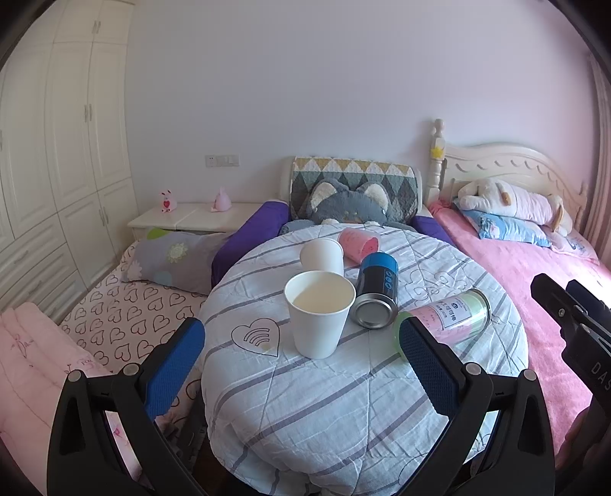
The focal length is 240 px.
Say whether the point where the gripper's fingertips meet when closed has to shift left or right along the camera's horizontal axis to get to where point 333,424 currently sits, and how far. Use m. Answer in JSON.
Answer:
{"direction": "right", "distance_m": 0.032}

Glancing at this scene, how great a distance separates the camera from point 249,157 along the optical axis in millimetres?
1326

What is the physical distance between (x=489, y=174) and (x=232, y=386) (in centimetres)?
158.9

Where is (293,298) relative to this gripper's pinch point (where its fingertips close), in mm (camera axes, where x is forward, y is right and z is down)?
(121, -8, 16)

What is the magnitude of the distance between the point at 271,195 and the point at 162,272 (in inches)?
30.89

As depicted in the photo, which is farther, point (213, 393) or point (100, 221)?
point (100, 221)

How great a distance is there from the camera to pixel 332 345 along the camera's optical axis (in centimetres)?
24.5

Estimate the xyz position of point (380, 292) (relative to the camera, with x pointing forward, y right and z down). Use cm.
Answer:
(27.4, 9.9, 5.0)

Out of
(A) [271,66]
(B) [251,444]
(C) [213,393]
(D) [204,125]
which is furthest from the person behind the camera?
(D) [204,125]

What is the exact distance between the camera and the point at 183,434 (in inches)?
18.89

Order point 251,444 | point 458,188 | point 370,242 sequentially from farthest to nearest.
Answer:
point 458,188 > point 370,242 > point 251,444

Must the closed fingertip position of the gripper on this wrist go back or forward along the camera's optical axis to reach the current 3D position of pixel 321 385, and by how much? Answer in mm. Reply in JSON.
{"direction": "forward", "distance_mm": 91}

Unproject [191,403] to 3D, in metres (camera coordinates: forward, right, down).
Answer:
(0.565, -0.341, 0.475)

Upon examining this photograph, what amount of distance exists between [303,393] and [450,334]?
17.6cm

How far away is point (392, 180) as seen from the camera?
1.086 meters

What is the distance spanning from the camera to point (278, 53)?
972 mm

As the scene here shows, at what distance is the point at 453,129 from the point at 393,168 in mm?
486

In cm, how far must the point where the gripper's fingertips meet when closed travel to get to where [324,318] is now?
8.6

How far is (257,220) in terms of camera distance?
0.962 m

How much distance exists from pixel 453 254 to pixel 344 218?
1.957 feet

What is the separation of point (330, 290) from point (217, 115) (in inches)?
55.63

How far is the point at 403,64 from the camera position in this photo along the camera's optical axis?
0.884 meters

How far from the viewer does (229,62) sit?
102.7 centimetres

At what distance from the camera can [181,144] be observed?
1.342 meters

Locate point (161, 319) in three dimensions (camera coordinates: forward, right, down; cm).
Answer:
(83.1, -58.0, 28.2)

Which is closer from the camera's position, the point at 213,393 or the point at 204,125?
the point at 213,393

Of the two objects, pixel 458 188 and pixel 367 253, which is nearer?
pixel 367 253
